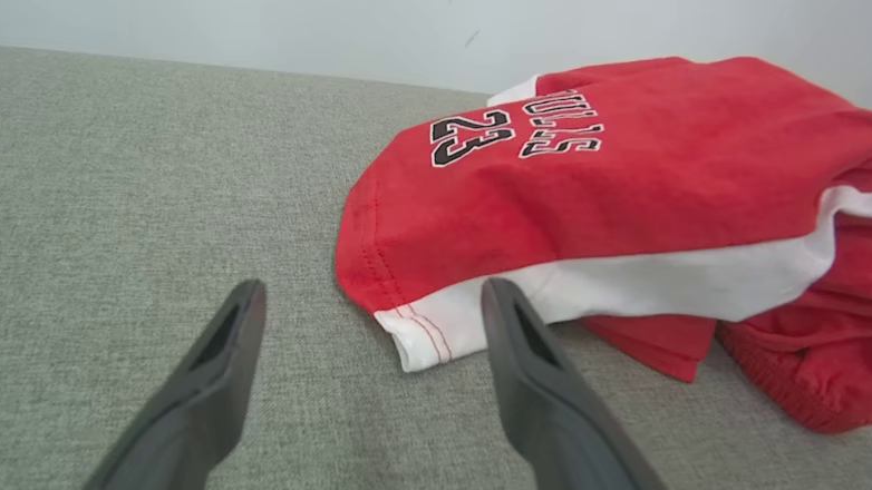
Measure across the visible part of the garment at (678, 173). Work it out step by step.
True size ≈ 12.0 cm
Edges: (651, 365), (695, 63)
Size in the image = √((695 - 651)² + (365 - 63)²) = 305 px
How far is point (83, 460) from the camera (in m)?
0.134
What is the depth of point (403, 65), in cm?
55.5
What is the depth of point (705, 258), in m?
0.162
